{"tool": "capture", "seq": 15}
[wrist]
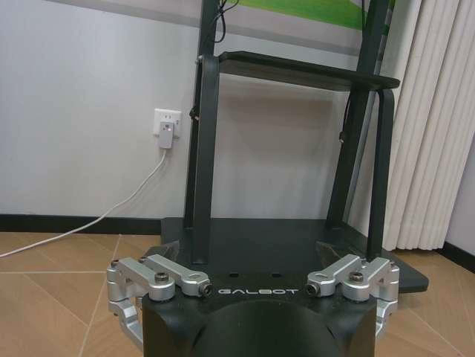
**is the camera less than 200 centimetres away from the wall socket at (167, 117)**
yes

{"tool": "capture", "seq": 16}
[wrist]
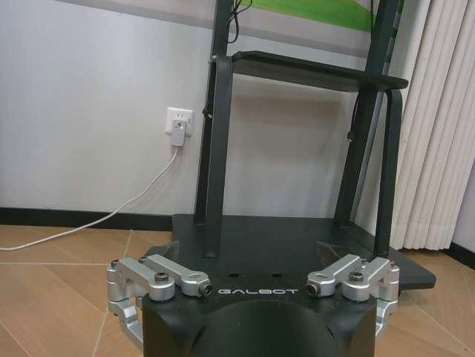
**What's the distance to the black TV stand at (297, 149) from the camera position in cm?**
about 109 centimetres

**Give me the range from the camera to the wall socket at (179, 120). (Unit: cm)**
about 95 centimetres

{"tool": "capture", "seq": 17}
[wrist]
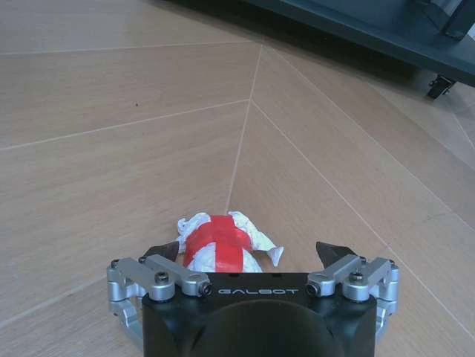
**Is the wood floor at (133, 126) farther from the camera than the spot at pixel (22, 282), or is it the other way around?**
the wood floor at (133, 126)

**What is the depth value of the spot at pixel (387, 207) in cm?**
about 32 centimetres

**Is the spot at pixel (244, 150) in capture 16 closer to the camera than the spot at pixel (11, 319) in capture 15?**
no

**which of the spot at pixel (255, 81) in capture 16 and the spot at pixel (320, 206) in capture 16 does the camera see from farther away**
the spot at pixel (320, 206) in capture 16

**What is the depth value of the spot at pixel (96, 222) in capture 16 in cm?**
about 97 centimetres

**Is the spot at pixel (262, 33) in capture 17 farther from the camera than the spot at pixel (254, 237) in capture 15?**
no

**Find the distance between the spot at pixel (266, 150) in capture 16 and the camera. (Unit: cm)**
about 107 centimetres

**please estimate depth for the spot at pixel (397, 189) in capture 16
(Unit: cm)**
about 103 centimetres

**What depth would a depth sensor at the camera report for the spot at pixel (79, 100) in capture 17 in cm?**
about 28 centimetres

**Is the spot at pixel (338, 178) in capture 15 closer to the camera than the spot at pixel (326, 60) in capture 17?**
no

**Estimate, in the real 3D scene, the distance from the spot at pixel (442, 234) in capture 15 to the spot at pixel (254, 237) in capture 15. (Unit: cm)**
about 79 centimetres

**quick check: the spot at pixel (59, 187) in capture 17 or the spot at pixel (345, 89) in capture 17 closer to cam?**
the spot at pixel (59, 187) in capture 17

